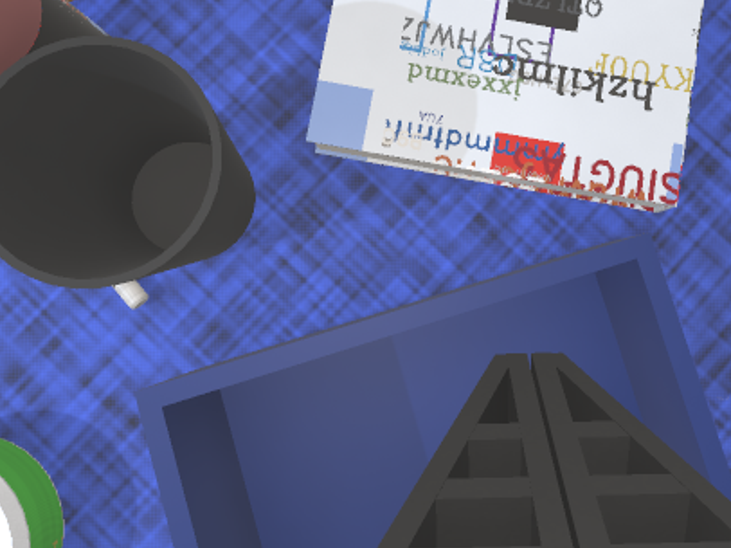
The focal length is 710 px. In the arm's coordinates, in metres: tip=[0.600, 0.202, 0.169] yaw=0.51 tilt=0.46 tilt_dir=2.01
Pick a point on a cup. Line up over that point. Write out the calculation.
Cup: pixel (101, 166)
Where the gripper would land: (457, 322)
Gap right in the image ≈ -0.147 m
Gap up in the image ≈ 0.069 m
Image right, in the arm's axes = (cos(yaw), sin(yaw)) = (cos(0.51), sin(0.51)) = (0.873, 0.488)
Image up, in the arm's axes = (-sin(yaw), cos(yaw)) = (-0.488, 0.873)
Move = gap right · image right + gap up · image up = -0.147 · (0.873, 0.488) + 0.069 · (-0.488, 0.873) = (-0.162, -0.011) m
New position = tip + move = (0.600, 0.202) + (-0.162, -0.011) = (0.438, 0.191) m
Distance to move = √((-0.162)² + (-0.011)²) = 0.162 m
Lined up to begin with (within 0.02 m)? 0.162 ≥ 0.02, so no
